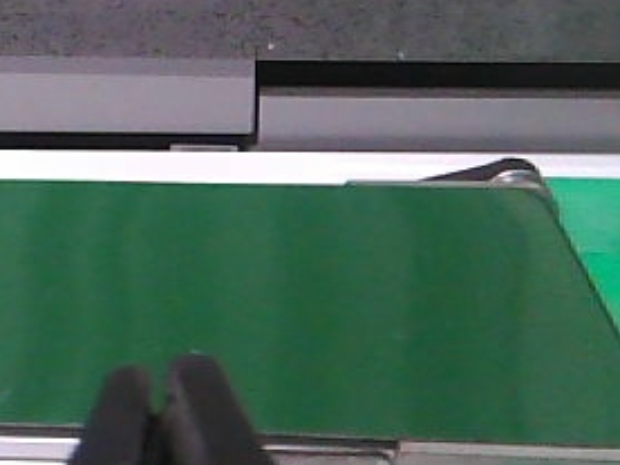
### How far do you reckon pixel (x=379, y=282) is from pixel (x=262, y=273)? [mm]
around 38mm

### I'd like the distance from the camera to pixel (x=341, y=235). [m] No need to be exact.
around 0.40m

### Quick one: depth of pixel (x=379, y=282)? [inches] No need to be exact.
around 15in

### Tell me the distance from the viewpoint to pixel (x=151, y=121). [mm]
around 618mm

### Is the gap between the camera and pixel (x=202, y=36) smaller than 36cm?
no

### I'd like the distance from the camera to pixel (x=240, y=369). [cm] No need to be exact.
around 33cm

